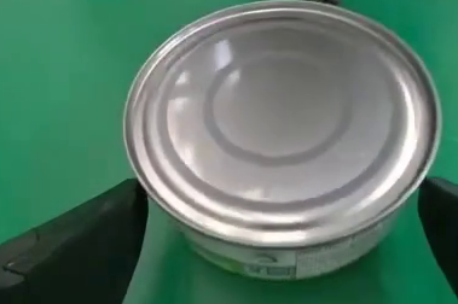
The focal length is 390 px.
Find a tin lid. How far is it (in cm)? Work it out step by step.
Position in the image: (282, 112)
Edges: (125, 124), (439, 124)
Size in pixels = 439 - 125 = 314 px
Real size ≈ 7.7 cm
Distance = focal length × real size / size in pixels = 390 × 7.7 / 314 = 9.6 cm
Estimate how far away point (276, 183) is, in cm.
8.7
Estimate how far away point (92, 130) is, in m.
0.15
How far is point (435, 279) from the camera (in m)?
0.11
